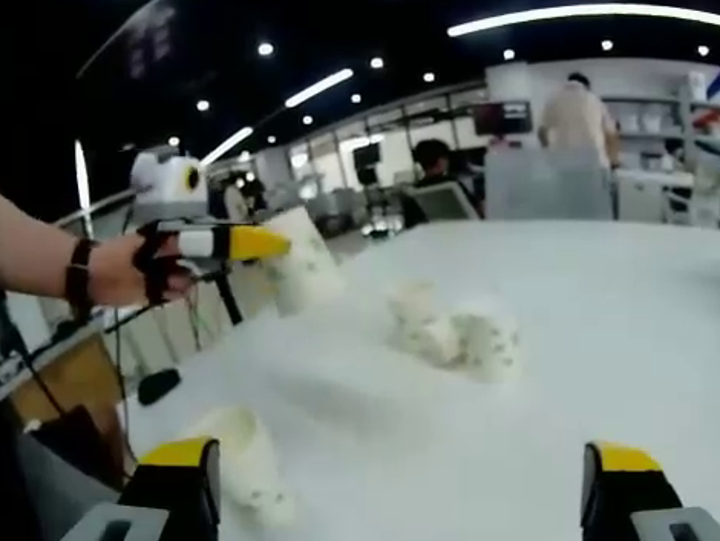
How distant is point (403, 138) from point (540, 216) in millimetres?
5375

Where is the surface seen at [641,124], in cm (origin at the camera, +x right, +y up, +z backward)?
(381.0, 222.8, -294.5)

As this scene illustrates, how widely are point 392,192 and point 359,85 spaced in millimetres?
2063

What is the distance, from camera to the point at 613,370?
0.272m

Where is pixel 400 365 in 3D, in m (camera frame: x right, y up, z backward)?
(0.052, -0.124, -0.412)

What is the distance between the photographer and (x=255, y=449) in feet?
0.624

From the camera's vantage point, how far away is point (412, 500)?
213mm

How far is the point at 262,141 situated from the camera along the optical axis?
5930mm

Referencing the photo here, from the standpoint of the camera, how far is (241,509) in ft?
0.760

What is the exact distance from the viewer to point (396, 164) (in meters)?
6.005

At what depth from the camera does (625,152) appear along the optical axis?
326.2cm

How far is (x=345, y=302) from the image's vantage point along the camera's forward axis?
26.55 inches

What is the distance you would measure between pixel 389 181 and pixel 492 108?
11.668 feet

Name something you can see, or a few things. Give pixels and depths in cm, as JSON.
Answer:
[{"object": "paper cup", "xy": [302, 259], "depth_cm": 27.0}, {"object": "table", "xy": [657, 374], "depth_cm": 23.2}]

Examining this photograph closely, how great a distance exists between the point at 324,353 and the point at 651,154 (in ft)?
16.738

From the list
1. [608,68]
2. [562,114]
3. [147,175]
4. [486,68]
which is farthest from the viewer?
[486,68]

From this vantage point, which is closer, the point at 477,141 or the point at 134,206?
the point at 134,206

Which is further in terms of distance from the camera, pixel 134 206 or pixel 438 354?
pixel 438 354
